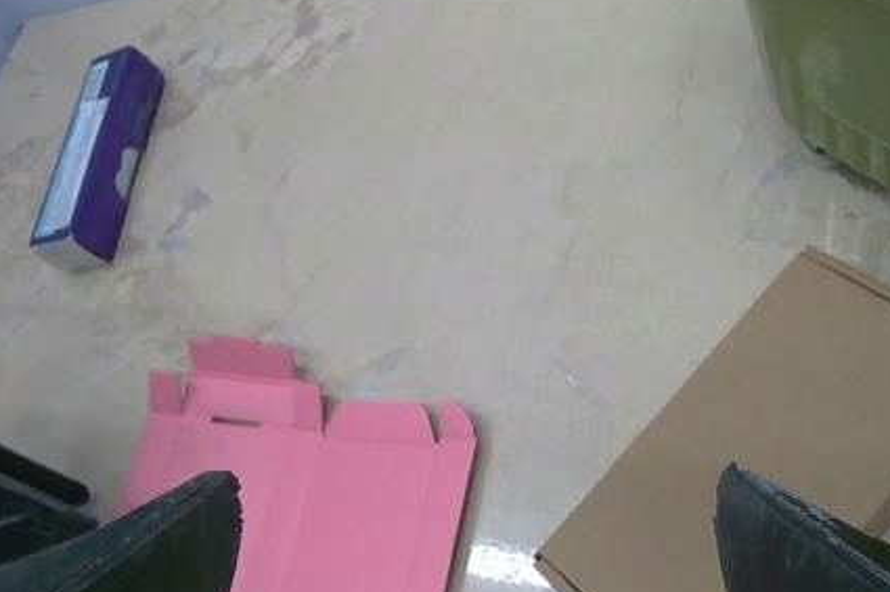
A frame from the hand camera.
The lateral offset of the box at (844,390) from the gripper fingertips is 6 inches right.
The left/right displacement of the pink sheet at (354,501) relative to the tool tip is 3 inches left.
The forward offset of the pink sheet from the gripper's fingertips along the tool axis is 6 inches.
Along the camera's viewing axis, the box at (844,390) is 13 inches out.
